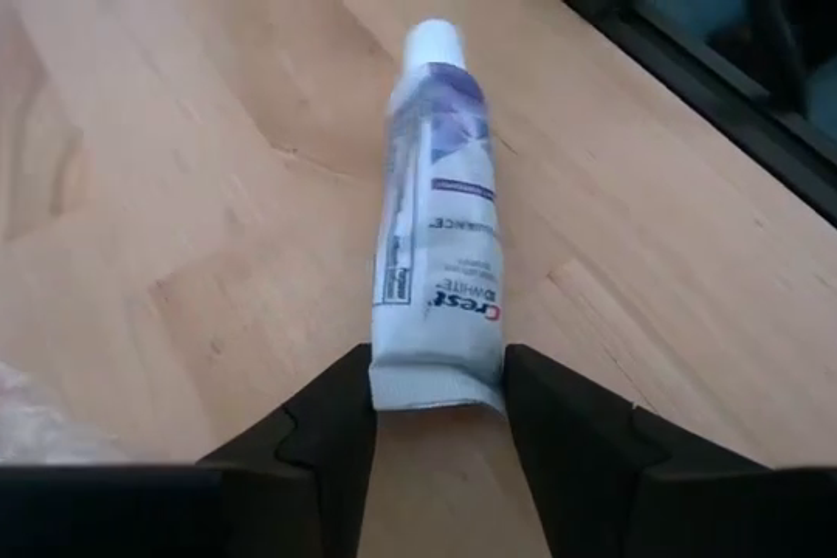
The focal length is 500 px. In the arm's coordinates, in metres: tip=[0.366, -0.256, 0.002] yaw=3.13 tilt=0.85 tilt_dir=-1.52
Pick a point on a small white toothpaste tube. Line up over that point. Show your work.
Small white toothpaste tube: at (440, 262)
Where the gripper would land: (444, 371)
Gap right in the picture ≈ 0.000 m
Gap up in the picture ≈ 0.015 m
Picture right, in the arm's axes = (cos(yaw), sin(yaw)) = (cos(3.13), sin(3.13)) = (-1.000, 0.012)
Picture up, in the arm's axes = (-sin(yaw), cos(yaw)) = (-0.012, -1.000)
Move = gap right · picture right + gap up · picture up = 0.000 · (-1.000, 0.012) + 0.015 · (-0.012, -1.000) = (0.000, -0.015) m
Goal = tip + move = (0.366, -0.256) + (0.000, -0.015) = (0.366, -0.271) m
Distance to move = √(0.000² + (-0.015)²) = 0.015 m
Lined up before the move (within 0.02 m)? 0.015 < 0.02, so yes
